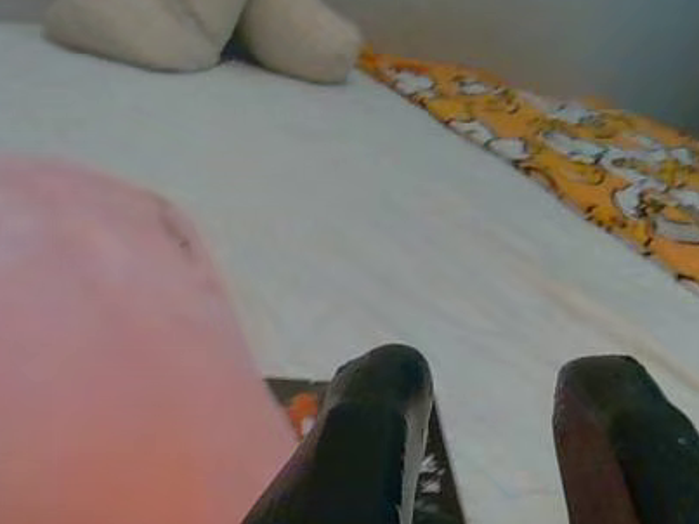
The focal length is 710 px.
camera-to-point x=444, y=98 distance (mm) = 1288
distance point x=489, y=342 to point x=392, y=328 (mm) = 85
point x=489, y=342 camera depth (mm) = 587
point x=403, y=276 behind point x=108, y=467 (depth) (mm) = 439
